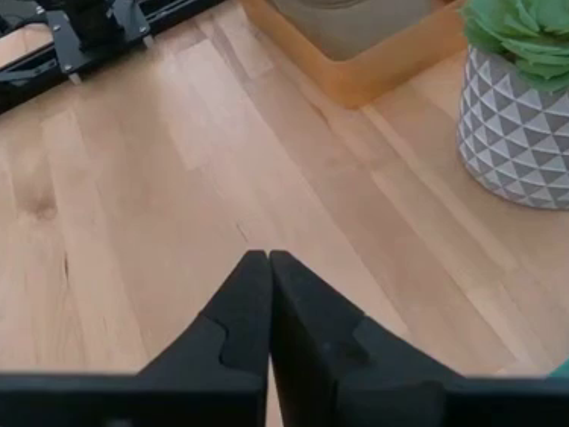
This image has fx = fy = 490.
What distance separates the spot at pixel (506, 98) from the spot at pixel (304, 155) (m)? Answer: About 0.193 m
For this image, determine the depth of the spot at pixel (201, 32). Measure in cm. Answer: About 63.5 cm
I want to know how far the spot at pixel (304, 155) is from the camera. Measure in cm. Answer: About 47.9 cm
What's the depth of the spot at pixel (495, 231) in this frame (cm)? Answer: About 39.8 cm
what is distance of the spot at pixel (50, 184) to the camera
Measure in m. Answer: About 0.530 m
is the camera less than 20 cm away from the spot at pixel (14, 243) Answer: Nope
